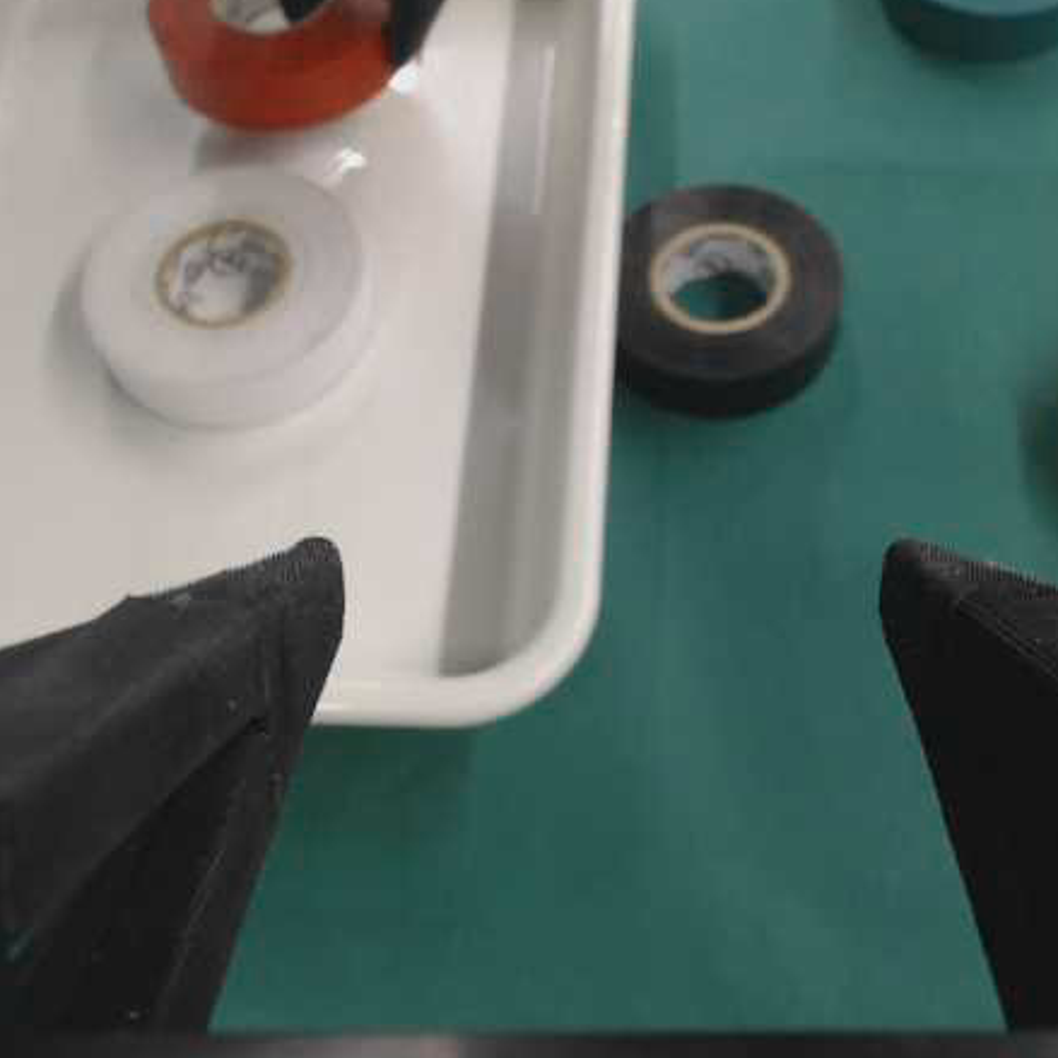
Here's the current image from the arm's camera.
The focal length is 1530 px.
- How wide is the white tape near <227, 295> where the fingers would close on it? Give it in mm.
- About 75 millimetres.
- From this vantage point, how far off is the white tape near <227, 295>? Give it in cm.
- About 43 centimetres.
